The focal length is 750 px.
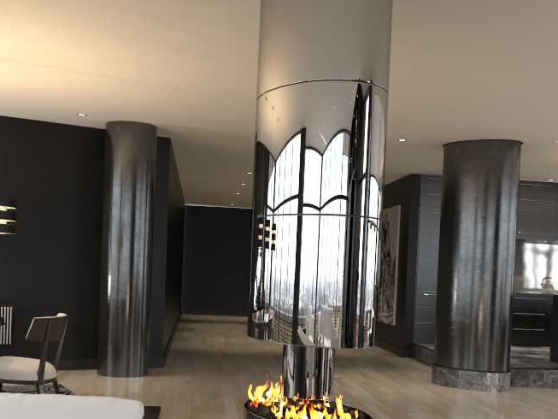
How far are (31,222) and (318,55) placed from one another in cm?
571

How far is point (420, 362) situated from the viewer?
414 inches

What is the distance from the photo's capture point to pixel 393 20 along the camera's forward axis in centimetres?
462

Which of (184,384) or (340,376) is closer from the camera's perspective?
(184,384)

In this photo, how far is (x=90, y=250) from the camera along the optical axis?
338 inches

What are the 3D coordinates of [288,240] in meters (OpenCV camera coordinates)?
(0.04, 0.14, 3.44)

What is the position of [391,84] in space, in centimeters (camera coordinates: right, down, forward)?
(90, -98, 611)

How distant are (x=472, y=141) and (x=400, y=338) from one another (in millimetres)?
3944

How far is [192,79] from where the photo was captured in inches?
247

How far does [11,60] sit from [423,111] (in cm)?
354

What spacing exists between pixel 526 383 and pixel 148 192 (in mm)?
4783

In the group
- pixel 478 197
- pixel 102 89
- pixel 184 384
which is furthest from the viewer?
pixel 478 197

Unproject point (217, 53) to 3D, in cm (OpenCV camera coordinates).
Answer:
(-43, -109, 549)

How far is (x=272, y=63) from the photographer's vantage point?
3.66 metres

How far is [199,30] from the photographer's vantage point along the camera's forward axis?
16.4 feet

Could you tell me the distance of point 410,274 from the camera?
1114 cm

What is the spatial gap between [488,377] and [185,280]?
11.8 metres

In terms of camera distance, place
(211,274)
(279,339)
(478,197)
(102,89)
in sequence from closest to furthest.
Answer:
(279,339) < (102,89) < (478,197) < (211,274)

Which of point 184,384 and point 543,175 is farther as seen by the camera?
point 543,175

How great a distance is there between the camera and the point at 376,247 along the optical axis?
3.45m

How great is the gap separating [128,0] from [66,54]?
1395 mm

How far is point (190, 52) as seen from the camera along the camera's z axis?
5509 millimetres

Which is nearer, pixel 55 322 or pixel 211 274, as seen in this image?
pixel 55 322
